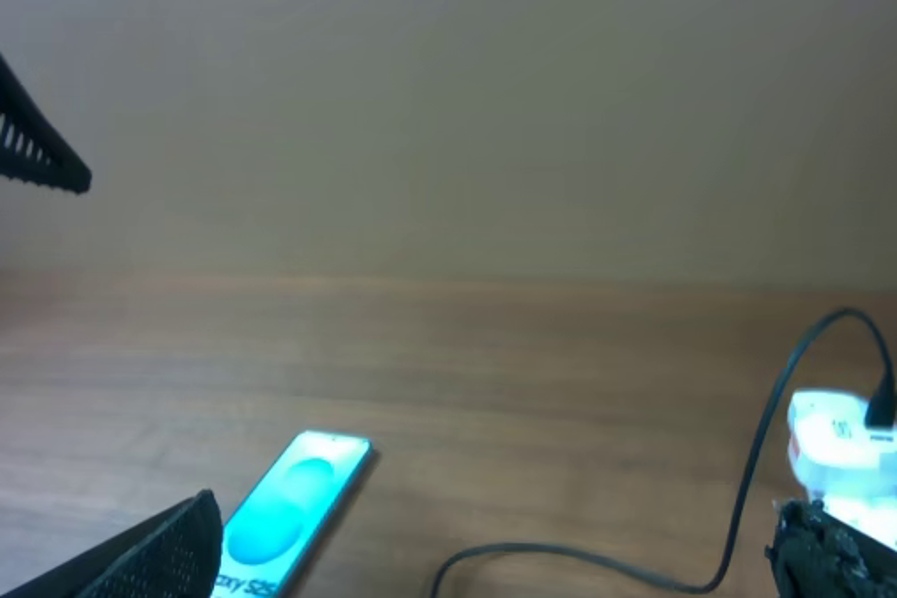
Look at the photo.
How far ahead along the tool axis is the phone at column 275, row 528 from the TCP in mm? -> ~217 millimeters
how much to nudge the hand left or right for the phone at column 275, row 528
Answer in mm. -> Left 152 millimeters
